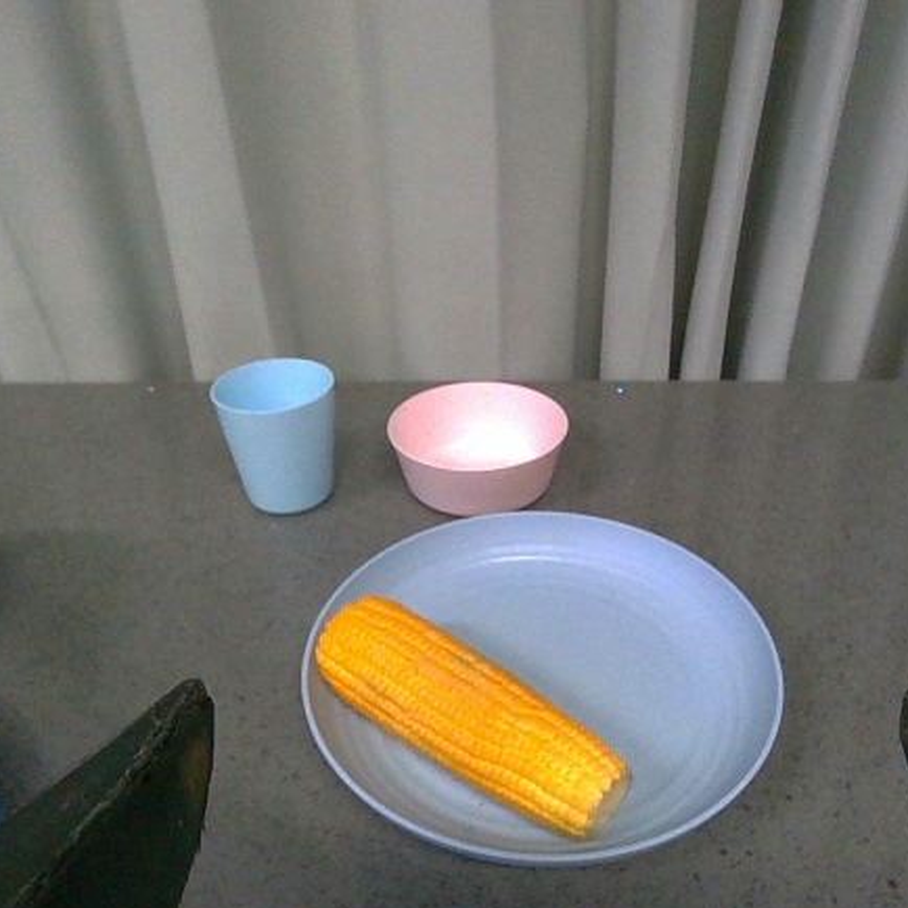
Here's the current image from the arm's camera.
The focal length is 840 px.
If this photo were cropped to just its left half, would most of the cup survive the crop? Yes.
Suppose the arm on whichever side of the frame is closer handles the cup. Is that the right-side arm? No.
